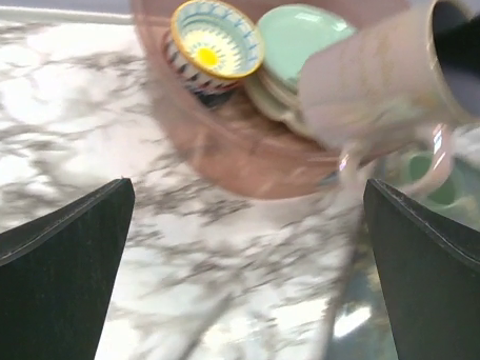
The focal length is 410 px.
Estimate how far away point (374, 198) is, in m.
0.140
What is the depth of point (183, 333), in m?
0.435
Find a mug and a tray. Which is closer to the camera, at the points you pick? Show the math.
Mug: at (376, 93), depth: about 27.1 cm
Tray: at (360, 351), depth: about 47.5 cm
Compare the depths: 27.1 < 47.5
Closer to the camera: mug
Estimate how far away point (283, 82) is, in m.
0.577
